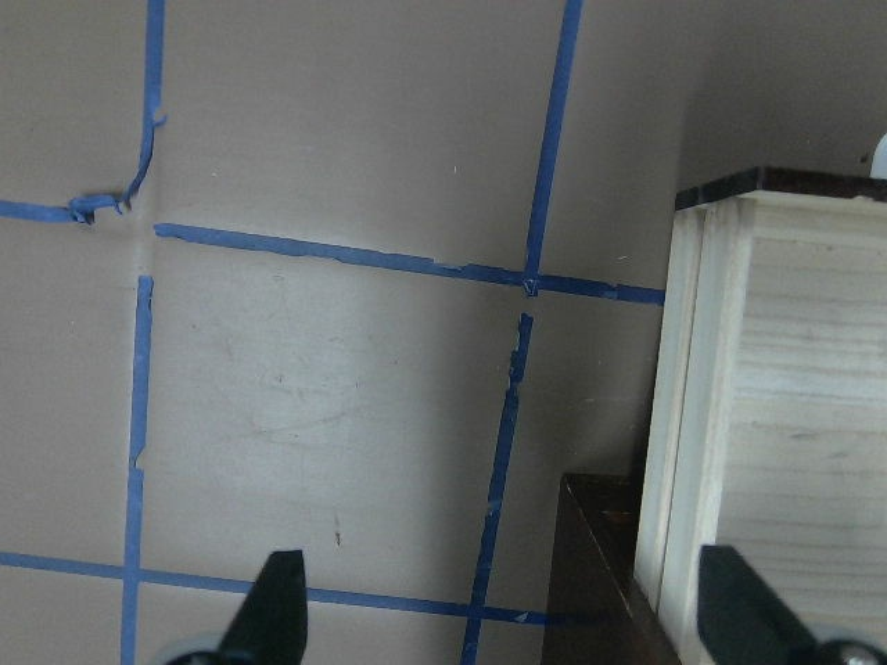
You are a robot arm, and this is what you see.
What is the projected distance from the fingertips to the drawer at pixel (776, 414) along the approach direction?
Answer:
about 0.149 m
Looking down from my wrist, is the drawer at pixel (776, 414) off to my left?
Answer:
no
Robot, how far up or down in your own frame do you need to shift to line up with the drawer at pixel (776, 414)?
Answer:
up 0.003 m
